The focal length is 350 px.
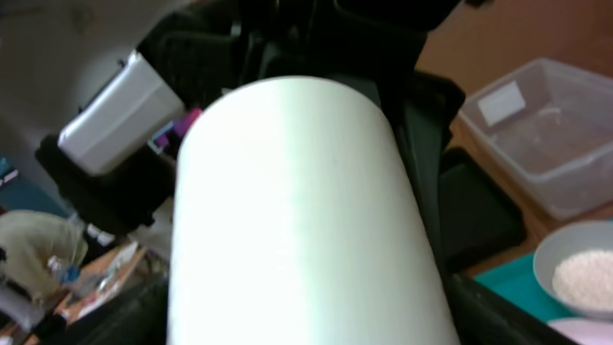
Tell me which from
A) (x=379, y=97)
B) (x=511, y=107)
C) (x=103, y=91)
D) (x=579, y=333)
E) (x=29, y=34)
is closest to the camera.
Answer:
(x=379, y=97)

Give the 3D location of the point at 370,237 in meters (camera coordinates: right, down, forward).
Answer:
(0.013, 0.013, 0.070)

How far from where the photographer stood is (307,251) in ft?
0.21

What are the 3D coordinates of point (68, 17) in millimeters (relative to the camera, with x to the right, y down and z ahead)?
(-2322, -1511, 3374)

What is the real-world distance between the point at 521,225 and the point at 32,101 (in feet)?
15.38

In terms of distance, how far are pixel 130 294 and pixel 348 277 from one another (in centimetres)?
4.8

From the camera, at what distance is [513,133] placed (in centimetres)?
70.2

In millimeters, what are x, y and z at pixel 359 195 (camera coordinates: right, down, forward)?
(11, 5, 76)

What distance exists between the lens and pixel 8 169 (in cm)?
387.6

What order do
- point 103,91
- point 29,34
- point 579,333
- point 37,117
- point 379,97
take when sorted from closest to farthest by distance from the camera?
1. point 379,97
2. point 103,91
3. point 579,333
4. point 29,34
5. point 37,117

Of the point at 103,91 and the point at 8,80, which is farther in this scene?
the point at 8,80

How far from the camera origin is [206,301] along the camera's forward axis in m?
0.07

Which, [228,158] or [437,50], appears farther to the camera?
[437,50]

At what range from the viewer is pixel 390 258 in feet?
0.23

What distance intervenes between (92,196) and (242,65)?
0.850ft

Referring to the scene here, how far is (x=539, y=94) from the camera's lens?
2.281 feet

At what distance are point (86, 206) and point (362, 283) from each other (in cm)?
40.8

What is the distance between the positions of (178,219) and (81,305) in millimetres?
1818

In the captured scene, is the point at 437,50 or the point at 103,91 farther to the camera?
the point at 437,50

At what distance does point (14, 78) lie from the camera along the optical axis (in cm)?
365.1

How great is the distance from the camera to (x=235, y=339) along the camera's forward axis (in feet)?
0.19

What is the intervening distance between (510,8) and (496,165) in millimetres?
407

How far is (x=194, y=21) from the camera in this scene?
0.693ft
